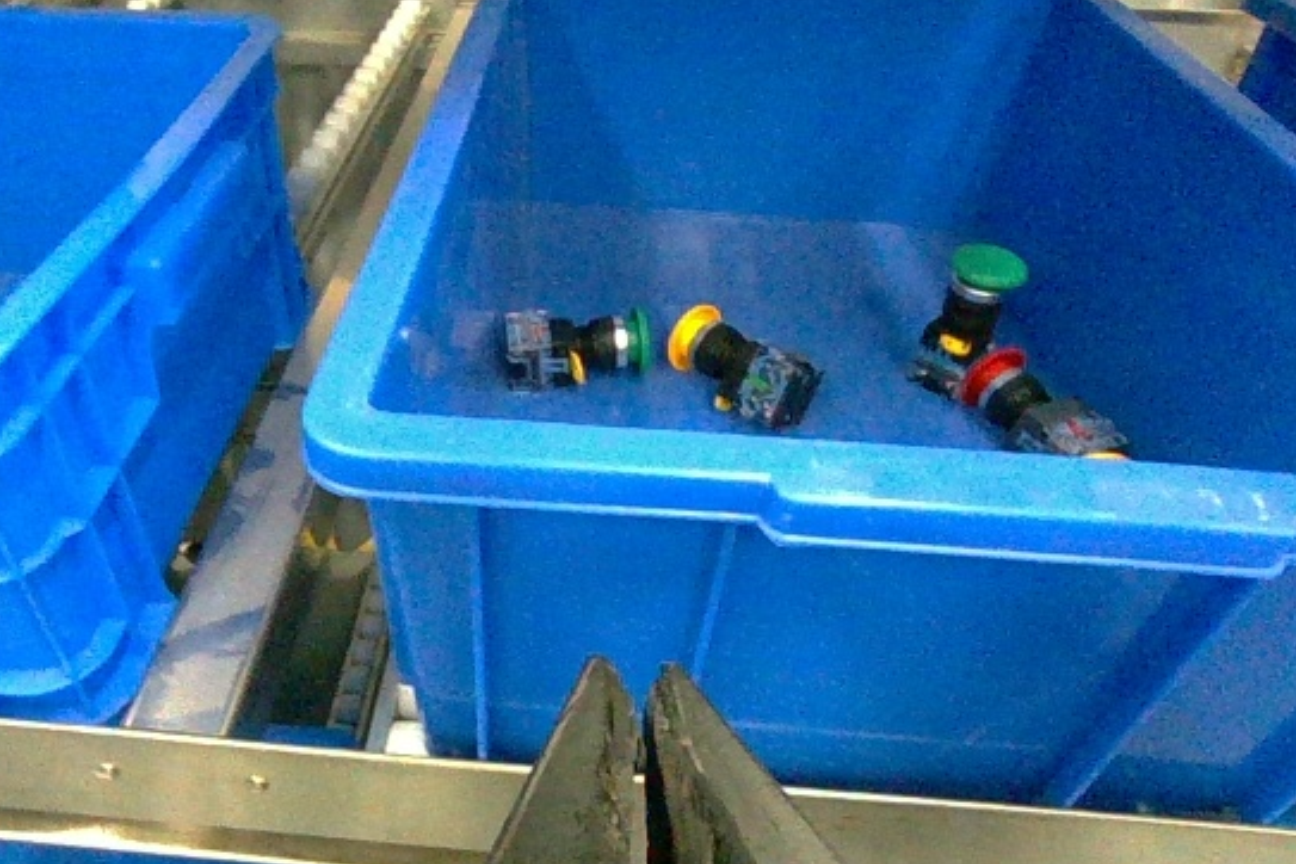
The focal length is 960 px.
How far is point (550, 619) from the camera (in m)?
0.290
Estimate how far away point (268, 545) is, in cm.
39.8
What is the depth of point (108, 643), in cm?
35.1
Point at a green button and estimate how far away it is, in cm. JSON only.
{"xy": [984, 266], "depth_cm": 52.6}
